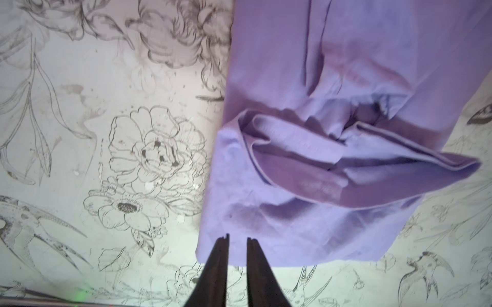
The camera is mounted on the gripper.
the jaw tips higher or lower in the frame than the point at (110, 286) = higher
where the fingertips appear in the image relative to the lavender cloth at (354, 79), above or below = below
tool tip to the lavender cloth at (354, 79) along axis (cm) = 9.8
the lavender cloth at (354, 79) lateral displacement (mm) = 101 right
